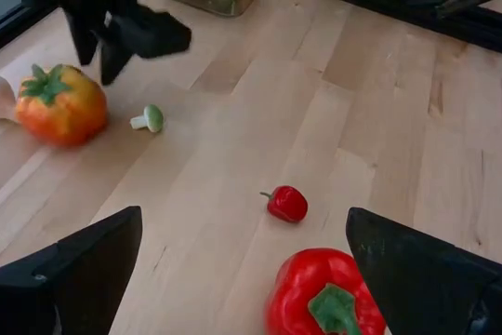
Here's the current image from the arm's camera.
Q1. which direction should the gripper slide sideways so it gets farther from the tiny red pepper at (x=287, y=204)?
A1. left

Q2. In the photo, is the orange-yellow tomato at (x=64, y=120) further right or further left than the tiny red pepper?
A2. left

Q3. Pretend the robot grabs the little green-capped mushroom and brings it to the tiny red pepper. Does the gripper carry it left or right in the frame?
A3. right

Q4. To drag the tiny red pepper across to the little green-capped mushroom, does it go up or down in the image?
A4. up

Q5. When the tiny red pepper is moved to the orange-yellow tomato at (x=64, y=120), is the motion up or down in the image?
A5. up

